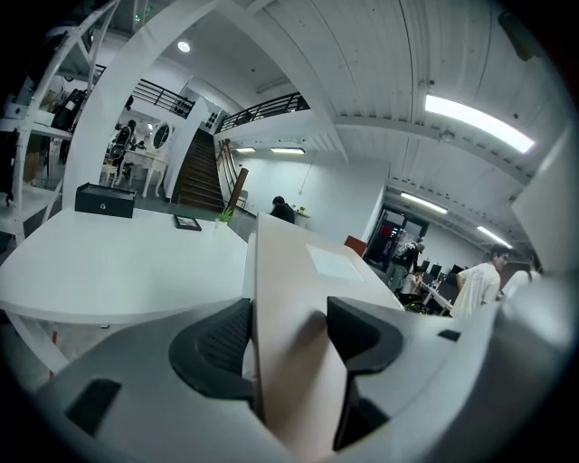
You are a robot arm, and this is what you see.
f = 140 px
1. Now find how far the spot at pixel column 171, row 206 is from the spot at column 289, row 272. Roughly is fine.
311 cm
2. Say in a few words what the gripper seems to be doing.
Gripping a flat, pale box-like object
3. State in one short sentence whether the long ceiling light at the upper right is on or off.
The long ceiling light is on.
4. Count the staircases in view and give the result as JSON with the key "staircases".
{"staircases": 1}
